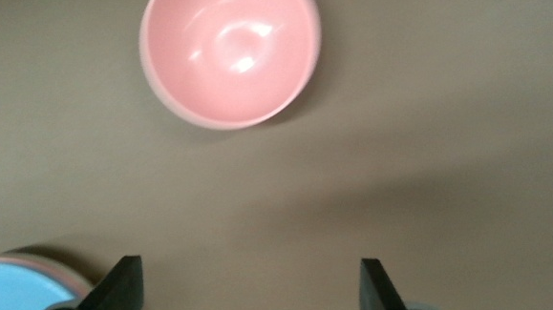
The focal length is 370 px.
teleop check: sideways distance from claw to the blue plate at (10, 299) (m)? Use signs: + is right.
-0.244
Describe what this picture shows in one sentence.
A shiny pink bowl sits on a plain grey-brown surface, with a light blue round item partly visible at the lower left and dark gripper fingertips at the bottom edge.
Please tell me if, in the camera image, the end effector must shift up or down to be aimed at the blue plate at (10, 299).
down
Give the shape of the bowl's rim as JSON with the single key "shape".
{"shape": "round"}
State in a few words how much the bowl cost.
Can't tell from the photo.
